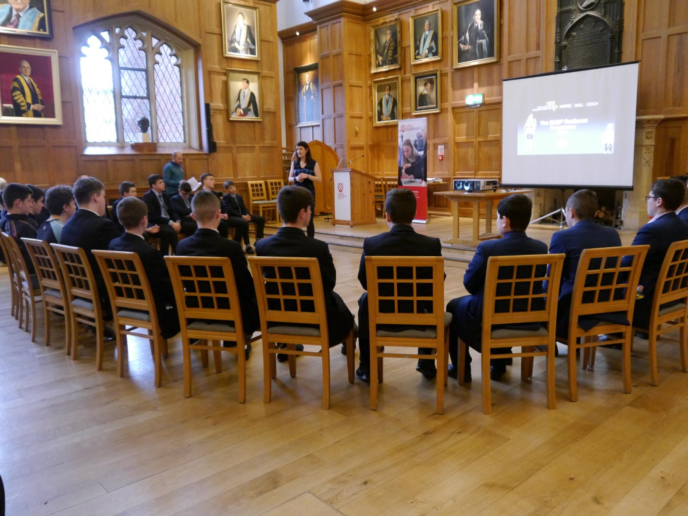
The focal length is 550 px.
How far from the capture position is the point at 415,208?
9.21 ft

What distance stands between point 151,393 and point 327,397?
1014mm

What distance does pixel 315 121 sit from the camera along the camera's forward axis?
502 inches

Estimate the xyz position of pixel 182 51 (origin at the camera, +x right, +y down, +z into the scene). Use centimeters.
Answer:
(-298, -381, 1008)

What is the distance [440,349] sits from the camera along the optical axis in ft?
8.56

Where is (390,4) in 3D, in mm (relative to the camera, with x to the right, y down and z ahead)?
(930, -5091, 10969)

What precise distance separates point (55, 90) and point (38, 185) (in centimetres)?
151

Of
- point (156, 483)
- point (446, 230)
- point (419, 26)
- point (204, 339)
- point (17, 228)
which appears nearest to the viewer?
point (156, 483)

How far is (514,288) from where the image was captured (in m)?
2.65

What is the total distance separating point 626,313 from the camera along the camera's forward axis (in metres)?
2.85

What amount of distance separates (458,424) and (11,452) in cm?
200

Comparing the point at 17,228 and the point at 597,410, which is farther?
the point at 17,228

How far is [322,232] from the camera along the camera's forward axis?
8.88m

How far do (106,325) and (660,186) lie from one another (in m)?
3.91

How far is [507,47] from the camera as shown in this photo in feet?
30.6

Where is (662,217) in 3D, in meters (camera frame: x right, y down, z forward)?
(1.89, -0.24, 3.23)

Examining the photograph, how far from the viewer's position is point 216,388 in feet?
10.0

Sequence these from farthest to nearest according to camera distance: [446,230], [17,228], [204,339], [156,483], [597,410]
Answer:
[446,230] → [17,228] → [204,339] → [597,410] → [156,483]

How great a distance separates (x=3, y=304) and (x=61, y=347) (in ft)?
5.97

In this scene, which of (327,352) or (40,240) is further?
(40,240)

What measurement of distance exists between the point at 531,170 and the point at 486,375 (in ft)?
22.9

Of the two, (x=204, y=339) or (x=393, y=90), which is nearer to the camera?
(x=204, y=339)

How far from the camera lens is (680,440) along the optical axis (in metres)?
2.34
